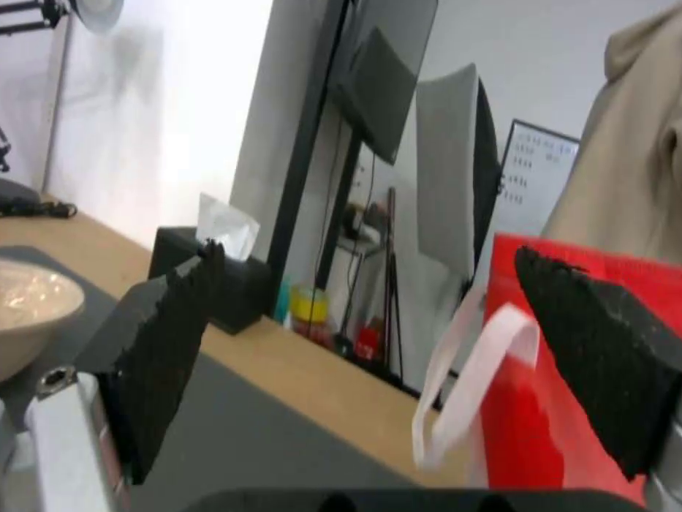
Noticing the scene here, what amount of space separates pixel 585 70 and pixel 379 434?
2.732 m

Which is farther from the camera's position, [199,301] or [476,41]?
[476,41]

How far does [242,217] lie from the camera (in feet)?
2.359

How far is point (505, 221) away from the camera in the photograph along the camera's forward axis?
2516 millimetres

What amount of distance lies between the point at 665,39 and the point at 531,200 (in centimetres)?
174.8

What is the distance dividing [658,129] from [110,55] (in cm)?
130.1

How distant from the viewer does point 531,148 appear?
94.93 inches

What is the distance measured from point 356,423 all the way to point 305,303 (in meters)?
0.569

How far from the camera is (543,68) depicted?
2.523 metres

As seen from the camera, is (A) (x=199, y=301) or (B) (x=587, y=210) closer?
(A) (x=199, y=301)

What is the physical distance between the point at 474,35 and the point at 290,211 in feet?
7.811

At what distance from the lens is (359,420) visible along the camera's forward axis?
0.589 meters

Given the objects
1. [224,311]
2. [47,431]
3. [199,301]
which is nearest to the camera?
[47,431]

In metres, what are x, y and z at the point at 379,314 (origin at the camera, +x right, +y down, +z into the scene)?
(0.330, 0.376, 3.067)

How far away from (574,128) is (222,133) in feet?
8.378

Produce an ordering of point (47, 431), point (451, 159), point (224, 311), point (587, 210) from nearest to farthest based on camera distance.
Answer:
1. point (47, 431)
2. point (224, 311)
3. point (587, 210)
4. point (451, 159)

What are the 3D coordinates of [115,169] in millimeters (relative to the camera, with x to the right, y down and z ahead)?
(-586, -169, 915)

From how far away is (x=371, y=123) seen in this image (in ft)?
3.383

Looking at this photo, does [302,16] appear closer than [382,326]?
Yes

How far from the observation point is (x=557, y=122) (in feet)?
8.183

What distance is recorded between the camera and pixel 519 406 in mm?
232

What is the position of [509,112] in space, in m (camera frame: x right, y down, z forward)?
(1.241, -0.797, 2.610)

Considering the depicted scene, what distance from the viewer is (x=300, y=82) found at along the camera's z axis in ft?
3.208
